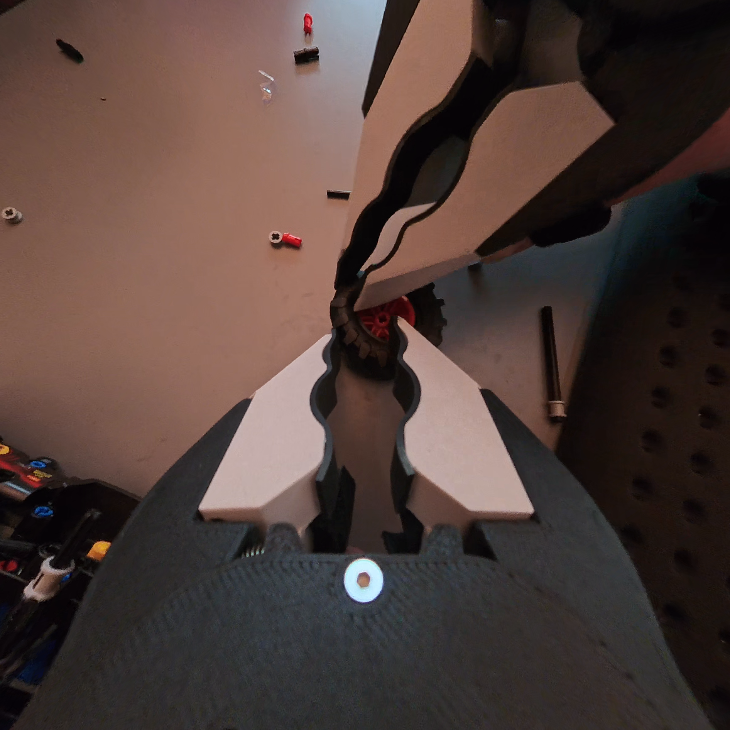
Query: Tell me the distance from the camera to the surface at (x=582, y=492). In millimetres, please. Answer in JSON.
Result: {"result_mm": 66}
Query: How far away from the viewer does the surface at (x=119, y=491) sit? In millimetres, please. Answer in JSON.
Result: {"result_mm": 133}
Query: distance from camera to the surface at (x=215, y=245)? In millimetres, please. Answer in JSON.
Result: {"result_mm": 176}
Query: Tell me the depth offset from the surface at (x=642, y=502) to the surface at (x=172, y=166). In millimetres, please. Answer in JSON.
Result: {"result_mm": 51}
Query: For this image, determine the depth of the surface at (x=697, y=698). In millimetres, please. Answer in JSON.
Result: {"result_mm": 119}
